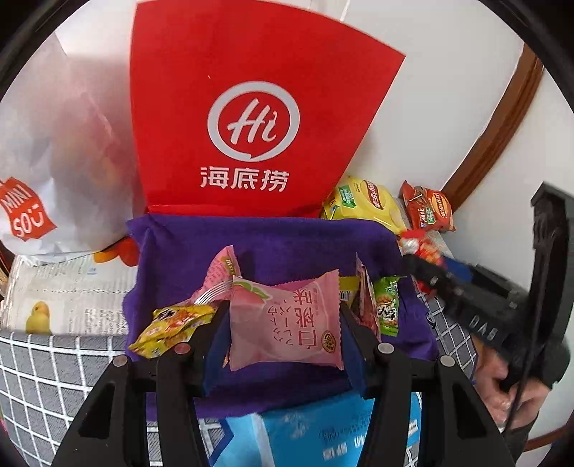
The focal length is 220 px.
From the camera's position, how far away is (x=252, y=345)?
10.4 centimetres

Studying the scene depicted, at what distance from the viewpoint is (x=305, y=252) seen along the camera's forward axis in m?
0.293

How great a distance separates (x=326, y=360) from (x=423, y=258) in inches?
4.70

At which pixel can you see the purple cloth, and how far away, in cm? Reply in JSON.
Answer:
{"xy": [273, 241], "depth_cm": 28.6}

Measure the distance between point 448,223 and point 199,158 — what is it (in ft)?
1.866

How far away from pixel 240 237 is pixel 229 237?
15mm

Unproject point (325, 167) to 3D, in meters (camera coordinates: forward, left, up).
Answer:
(0.230, -0.047, 0.091)

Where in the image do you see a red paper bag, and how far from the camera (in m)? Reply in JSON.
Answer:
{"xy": [251, 119], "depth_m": 0.170}

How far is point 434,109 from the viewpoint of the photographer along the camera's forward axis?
0.927 ft

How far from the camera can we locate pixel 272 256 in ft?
0.909

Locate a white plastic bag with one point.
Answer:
(54, 151)

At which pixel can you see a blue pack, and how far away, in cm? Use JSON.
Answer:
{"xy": [330, 435], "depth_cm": 12.2}

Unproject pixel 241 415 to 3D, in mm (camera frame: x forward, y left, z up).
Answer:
(140, 33, -134)

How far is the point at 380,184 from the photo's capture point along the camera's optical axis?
17.04 inches

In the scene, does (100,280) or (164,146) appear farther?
(100,280)

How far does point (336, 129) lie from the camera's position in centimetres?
19.1

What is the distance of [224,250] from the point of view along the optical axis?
0.207 meters

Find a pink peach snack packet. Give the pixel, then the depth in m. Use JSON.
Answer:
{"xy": [287, 320], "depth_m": 0.103}

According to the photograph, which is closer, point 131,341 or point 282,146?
point 131,341

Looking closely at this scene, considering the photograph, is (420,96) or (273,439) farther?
(420,96)

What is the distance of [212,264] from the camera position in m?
0.196

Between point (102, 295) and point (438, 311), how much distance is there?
0.486m
